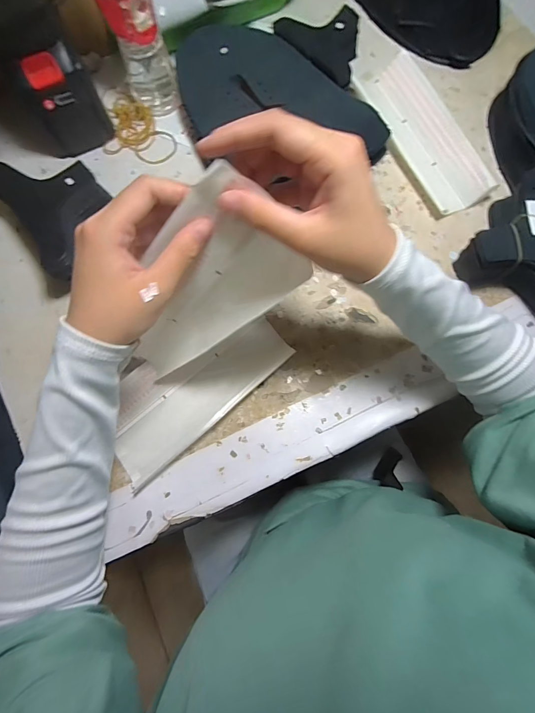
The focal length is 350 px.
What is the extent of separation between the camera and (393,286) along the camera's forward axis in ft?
0.74

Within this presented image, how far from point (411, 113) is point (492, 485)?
1.368 ft

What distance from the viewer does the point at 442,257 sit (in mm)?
388

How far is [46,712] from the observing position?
0.20 m

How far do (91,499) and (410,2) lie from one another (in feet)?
2.21

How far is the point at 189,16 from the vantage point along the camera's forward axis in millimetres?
400

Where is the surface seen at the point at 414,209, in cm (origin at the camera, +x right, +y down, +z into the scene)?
(16.8, -16.8, 39.9)

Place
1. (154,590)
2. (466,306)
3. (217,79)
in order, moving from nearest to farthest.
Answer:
(466,306) < (217,79) < (154,590)

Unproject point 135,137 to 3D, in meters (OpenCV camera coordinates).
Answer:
(-0.163, -0.270, 0.428)

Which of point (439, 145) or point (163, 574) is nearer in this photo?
point (439, 145)

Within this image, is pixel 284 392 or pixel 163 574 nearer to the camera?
pixel 284 392

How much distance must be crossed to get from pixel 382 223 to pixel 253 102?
0.967 feet

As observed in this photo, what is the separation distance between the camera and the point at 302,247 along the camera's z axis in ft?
0.67

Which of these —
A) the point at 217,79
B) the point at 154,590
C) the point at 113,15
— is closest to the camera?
the point at 113,15

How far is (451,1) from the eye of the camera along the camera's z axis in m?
0.43

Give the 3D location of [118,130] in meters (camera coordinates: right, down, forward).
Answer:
(-0.184, -0.278, 0.426)

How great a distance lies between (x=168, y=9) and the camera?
0.39m

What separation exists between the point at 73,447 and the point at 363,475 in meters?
0.41

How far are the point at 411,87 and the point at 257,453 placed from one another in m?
0.46

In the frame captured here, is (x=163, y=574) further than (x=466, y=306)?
Yes

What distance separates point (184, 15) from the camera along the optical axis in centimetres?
39.7

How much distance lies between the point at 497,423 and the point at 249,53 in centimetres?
47.8

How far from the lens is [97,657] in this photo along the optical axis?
23.6 cm
